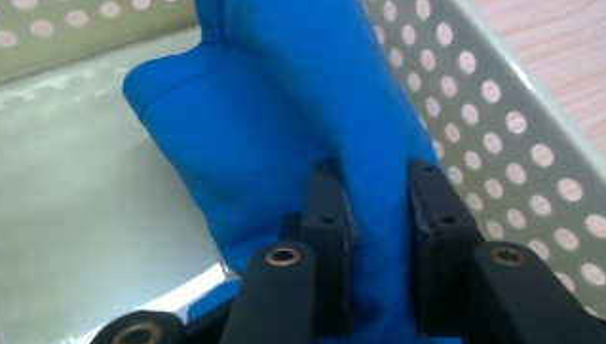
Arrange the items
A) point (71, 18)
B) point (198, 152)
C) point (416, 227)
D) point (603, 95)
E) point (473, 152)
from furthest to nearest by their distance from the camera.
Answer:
point (603, 95) > point (71, 18) > point (473, 152) > point (198, 152) > point (416, 227)

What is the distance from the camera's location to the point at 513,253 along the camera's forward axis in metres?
0.069

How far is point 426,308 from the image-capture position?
0.258 feet

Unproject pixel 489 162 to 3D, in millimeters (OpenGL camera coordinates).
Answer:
(78, 4, -166)

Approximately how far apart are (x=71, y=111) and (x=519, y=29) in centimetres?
27.0

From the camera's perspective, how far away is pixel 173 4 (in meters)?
0.215

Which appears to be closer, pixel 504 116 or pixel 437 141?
pixel 504 116

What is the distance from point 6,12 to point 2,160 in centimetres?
6.2

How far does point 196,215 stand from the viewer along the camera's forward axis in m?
0.187

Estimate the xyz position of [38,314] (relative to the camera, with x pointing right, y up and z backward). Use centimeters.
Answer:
(-10.1, -5.5, -16.5)

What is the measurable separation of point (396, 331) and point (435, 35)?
12.5cm

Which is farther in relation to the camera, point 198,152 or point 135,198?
point 135,198

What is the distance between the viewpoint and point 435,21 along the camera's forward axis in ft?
0.531

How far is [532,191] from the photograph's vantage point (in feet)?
0.499

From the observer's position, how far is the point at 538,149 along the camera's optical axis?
14.3 cm

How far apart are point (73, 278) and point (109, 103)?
0.270 feet

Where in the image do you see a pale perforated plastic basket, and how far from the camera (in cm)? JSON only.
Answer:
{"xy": [500, 154], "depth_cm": 15.9}

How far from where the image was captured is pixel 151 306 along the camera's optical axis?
0.556ft
